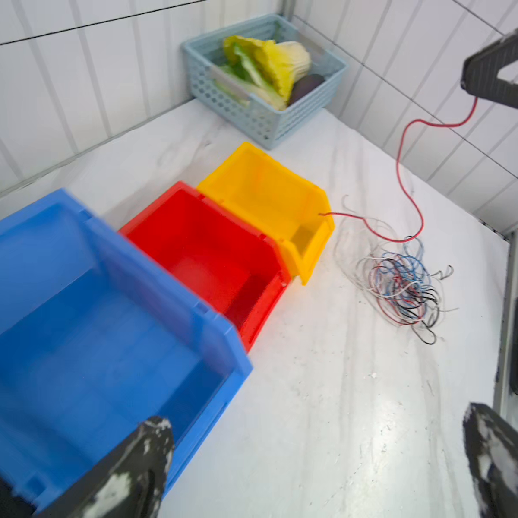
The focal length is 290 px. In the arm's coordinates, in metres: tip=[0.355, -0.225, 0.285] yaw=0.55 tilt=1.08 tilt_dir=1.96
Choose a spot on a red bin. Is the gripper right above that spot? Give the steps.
Red bin: at (212, 251)
Spot straight below the gripper: (224, 454)
Offset right in the image ≈ -0.049 m
Offset up in the image ≈ 0.224 m
Image right, in the arm's axes = (cos(yaw), sin(yaw)) = (cos(0.55), sin(0.55)) = (0.853, 0.523)
Image up, in the arm's axes = (-sin(yaw), cos(yaw)) = (-0.523, 0.853)
Move = offset right · image right + offset up · image up = -0.049 · (0.853, 0.523) + 0.224 · (-0.523, 0.853) = (-0.159, 0.165) m
Target = tip + move = (0.355, -0.225) + (-0.159, 0.165) = (0.196, -0.060) m
Distance to move = √((-0.159)² + 0.165²) = 0.229 m
Lined up (within 0.02 m)? 0.229 ≥ 0.02, so no
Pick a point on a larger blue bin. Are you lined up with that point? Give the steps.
Larger blue bin: at (51, 340)
Spot straight below the gripper: (224, 454)
Offset right in the image ≈ -0.190 m
Offset up in the image ≈ 0.090 m
Image right, in the arm's axes = (cos(yaw), sin(yaw)) = (cos(0.55), sin(0.55)) = (0.853, 0.523)
Image up, in the arm's axes = (-sin(yaw), cos(yaw)) = (-0.523, 0.853)
Move = offset right · image right + offset up · image up = -0.190 · (0.853, 0.523) + 0.090 · (-0.523, 0.853) = (-0.209, -0.023) m
Target = tip + move = (0.355, -0.225) + (-0.209, -0.023) = (0.146, -0.248) m
Distance to move = √((-0.209)² + (-0.023)²) = 0.210 m
Lined up (within 0.02 m)? 0.210 ≥ 0.02, so no
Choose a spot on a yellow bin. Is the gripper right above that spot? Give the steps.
Yellow bin: at (278, 202)
Spot straight below the gripper: (224, 454)
Offset right in the image ≈ 0.035 m
Offset up in the image ≈ 0.316 m
Image right, in the arm's axes = (cos(yaw), sin(yaw)) = (cos(0.55), sin(0.55)) = (0.853, 0.523)
Image up, in the arm's axes = (-sin(yaw), cos(yaw)) = (-0.523, 0.853)
Move = offset right · image right + offset up · image up = 0.035 · (0.853, 0.523) + 0.316 · (-0.523, 0.853) = (-0.135, 0.288) m
Target = tip + move = (0.355, -0.225) + (-0.135, 0.288) = (0.220, 0.063) m
Distance to move = √((-0.135)² + 0.288²) = 0.318 m
Lined up (within 0.02 m)? 0.318 ≥ 0.02, so no
